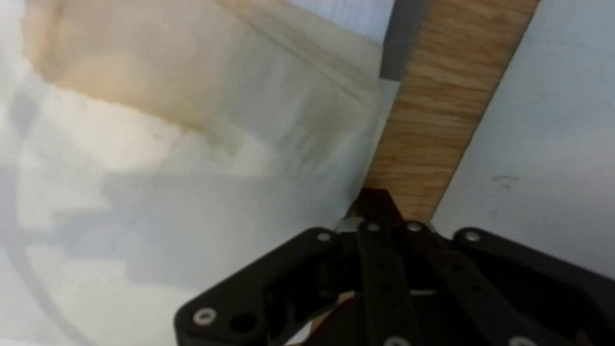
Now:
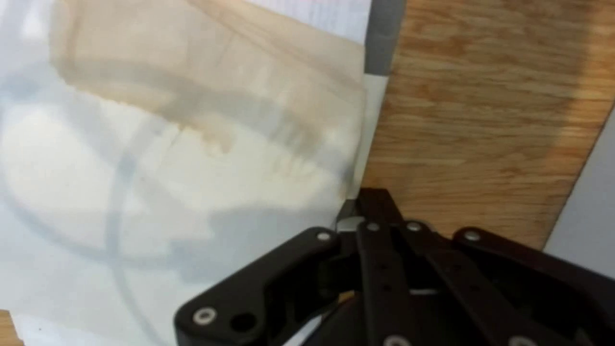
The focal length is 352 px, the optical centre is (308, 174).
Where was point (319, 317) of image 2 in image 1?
on the gripper
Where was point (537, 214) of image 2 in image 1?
[414, 205]
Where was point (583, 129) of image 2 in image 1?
[460, 120]
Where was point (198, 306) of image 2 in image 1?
on the gripper
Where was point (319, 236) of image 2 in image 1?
on the gripper
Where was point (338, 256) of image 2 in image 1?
on the gripper
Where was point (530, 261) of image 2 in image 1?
on the gripper
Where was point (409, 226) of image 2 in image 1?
on the gripper
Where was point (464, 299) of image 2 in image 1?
on the gripper
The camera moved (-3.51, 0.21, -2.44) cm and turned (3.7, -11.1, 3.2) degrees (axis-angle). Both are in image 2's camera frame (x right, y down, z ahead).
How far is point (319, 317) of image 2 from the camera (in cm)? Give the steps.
Same point in image 1: it moves with the camera, so can't triangulate
Estimated depth ≈ 11.7 cm
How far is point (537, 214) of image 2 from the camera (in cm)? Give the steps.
Same point in image 1: (414, 205)
Lens distortion: small
Corrected for the turn = (414, 205) rotated by (-3.7, 11.1, -3.2) degrees = (498, 223)
Disparity in x = 498 − 537 = -39 px
Pixels from centre = 498 − 308 = 190 px
Depth = (focal length × move right − pixels from centre × move ahead) / disparity = (352 × (-3.51) − 190 × (-2.44)) / (-39) = (-1235.52 − (-463.6)) / (-39) = -771.92 / (-39) = 19.8 cm
